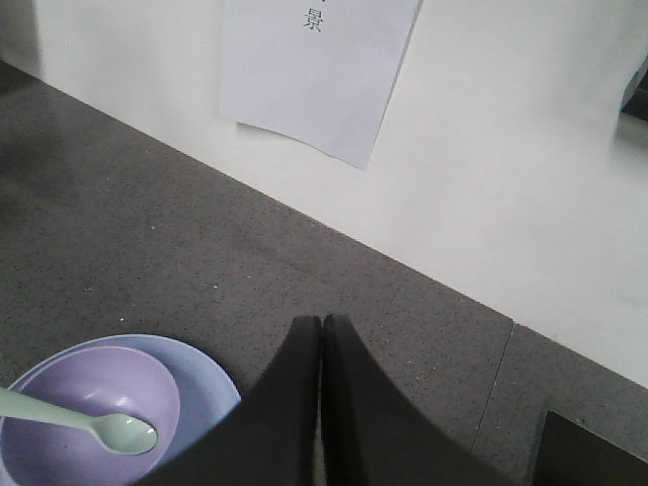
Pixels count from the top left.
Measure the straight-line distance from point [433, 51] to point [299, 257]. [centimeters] Best guess: 29.6 centimeters.
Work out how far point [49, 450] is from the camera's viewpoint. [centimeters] It's roughly 41.8 centimeters from the lens.
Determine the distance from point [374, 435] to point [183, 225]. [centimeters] The distance is about 62.0 centimeters.
